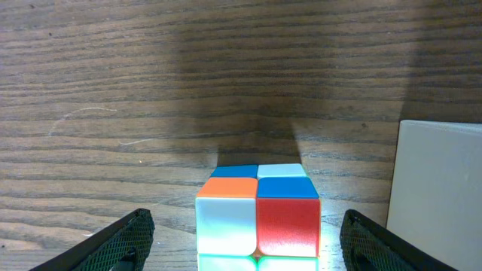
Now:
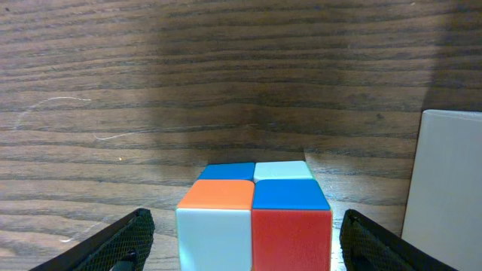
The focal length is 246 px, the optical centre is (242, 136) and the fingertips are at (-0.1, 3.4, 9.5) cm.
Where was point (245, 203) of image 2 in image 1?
[251, 193]
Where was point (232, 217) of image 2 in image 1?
[240, 204]
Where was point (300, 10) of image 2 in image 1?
[297, 37]
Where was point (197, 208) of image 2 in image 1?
[212, 197]
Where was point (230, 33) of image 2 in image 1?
[238, 55]
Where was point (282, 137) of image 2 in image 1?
[281, 143]
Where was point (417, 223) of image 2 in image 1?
[400, 219]
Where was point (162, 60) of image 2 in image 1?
[179, 77]
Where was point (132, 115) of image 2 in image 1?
[151, 123]
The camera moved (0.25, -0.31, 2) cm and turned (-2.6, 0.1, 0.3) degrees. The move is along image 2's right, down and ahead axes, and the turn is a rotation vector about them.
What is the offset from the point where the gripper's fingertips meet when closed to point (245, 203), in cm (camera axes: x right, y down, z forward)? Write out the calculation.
Match in image 1: (251, 193)
Lens distortion: small
Without the rotation = (251, 193) rotated by (2.6, -0.1, -0.3) degrees = (251, 181)
Parallax in y = 181 − 203 = -22 px
Pixels from centre = 181 − 136 = 45 px
Depth = (focal length × move down − pixels from centre × move ahead) ÷ parallax = (246 × (-0.31) − 45 × 2) ÷ (-22) = (-76.26 − 90) ÷ (-22) = -166.26 ÷ (-22) = 7.6 cm
Right of the camera = (x − centre x) × depth ÷ focal length = (245 − 242) × 7.6 ÷ 246 = 0.1 cm
Down from the camera = (y − centre y) × depth ÷ focal length = (203 − 136) × 7.6 ÷ 246 = 2.1 cm
Offset = (right, down, depth) − fingertips = (0.1, 2.1, 7.6) − (-0.1, 3.4, 9.5) = (0.2, -1.3, -1.9) cm
Between the fingers? no
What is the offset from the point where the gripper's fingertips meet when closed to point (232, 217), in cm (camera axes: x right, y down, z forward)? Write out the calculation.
Match in image 1: (240, 204)
Lens distortion: small
Without the rotation = (240, 204) rotated by (2.6, -0.1, -0.3) degrees = (240, 192)
Parallax in y = 192 − 217 = -25 px
Pixels from centre = 192 − 136 = 56 px
Depth = (focal length × move down − pixels from centre × move ahead) ÷ parallax = (246 × (-0.31) − 56 × 2) ÷ (-25) = (-76.26 − 112) ÷ (-25) = -188.26 ÷ (-25) = 7.5 cm
Right of the camera = (x − centre x) × depth ÷ focal length = (232 − 242) × 7.5 ÷ 246 = -0.3 cm
Down from the camera = (y − centre y) × depth ÷ focal length = (217 − 136) × 7.5 ÷ 246 = 2.5 cm
Offset = (right, down, depth) − fingertips = (-0.3, 2.5, 7.5) − (-0.1, 3.4, 9.5) = (-0.2, -0.9, -2.0) cm
Between the fingers? maybe
